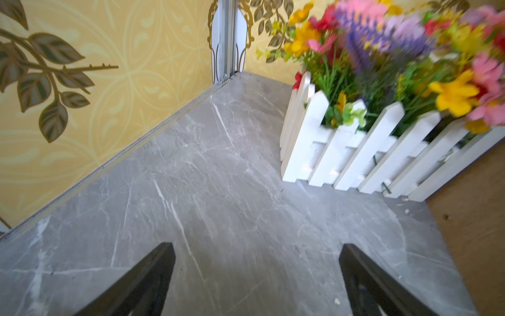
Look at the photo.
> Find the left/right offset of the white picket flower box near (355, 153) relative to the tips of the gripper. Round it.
Right: 12 centimeters.
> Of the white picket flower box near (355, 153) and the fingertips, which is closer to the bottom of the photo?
The fingertips.
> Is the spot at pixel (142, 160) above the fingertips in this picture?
Yes.
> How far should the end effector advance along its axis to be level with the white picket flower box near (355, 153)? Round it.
Roughly 12 centimeters.
